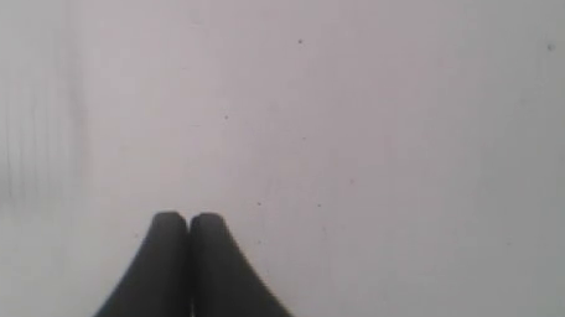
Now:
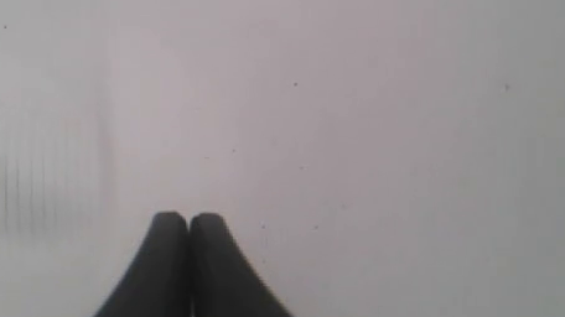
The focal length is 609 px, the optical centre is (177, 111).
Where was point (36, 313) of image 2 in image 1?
[3, 296]
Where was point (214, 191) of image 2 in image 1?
[204, 164]
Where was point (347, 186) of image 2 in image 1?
[356, 160]
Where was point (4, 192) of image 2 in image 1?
out of view
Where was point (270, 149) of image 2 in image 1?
[269, 117]
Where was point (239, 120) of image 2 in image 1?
[233, 84]
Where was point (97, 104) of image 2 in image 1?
[67, 63]
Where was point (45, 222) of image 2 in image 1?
[10, 196]
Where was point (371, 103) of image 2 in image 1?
[387, 65]
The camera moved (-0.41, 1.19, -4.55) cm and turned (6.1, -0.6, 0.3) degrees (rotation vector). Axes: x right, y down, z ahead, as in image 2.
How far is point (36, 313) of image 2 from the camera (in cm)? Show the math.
Same point in image 1: (3, 296)
Lens distortion: small
Corrected for the turn = (3, 296) rotated by (-6.1, 0.6, -0.3) degrees = (4, 370)
Shift in y = 370 - 313 = 57 px
Pixels from centre = 370 - 111 = 259 px
Depth = (focal length * move down - pixels from centre * move ahead) / shift = (609 * 1.19 - 259 * (-4.55)) / 57 = (724.71 - (-1178.45)) / 57 = 1903.16 / 57 = 33.4 cm
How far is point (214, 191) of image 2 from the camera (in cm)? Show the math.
Same point in image 1: (204, 164)
Lens distortion: small
Corrected for the turn = (204, 164) rotated by (-6.1, 0.6, -0.3) degrees = (211, 230)
Shift in y = 230 - 191 = 39 px
Pixels from centre = 230 - 111 = 119 px
Depth = (focal length * move down - pixels from centre * move ahead) / shift = (609 * 1.19 - 119 * (-4.55)) / 39 = (724.71 - (-541.45)) / 39 = 1266.16 / 39 = 32.5 cm
